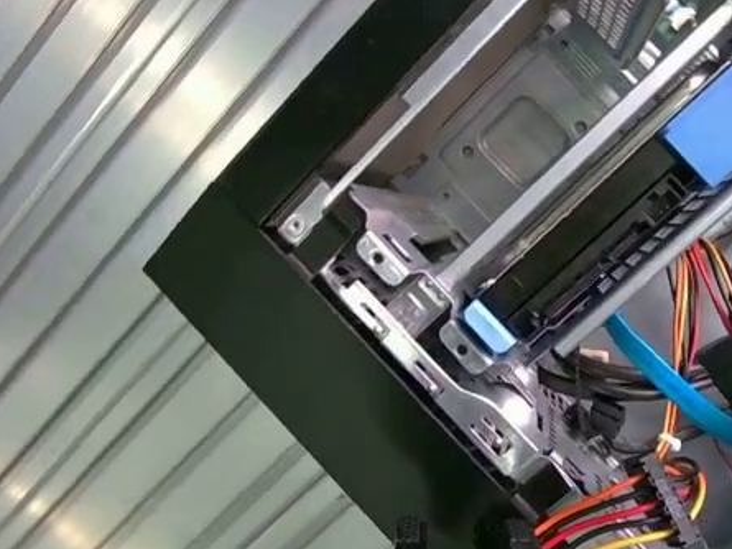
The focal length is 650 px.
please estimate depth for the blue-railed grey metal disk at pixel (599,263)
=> 0.18 m from the camera.
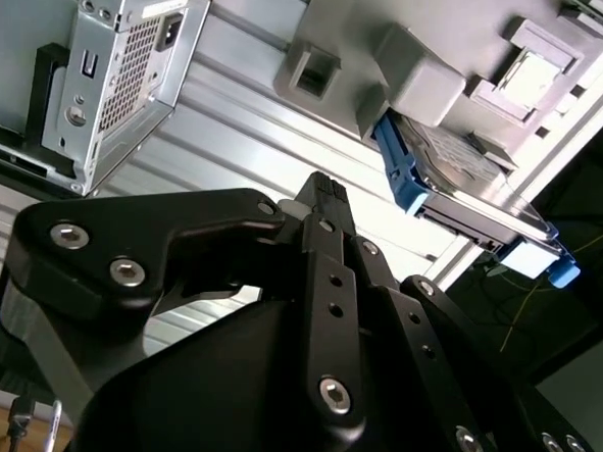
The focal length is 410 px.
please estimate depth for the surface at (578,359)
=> 1.62 m from the camera.
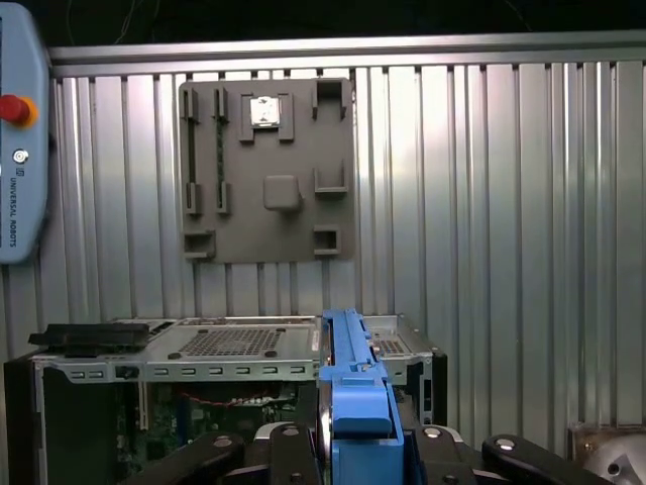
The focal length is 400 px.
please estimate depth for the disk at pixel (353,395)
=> 0.12 m from the camera.
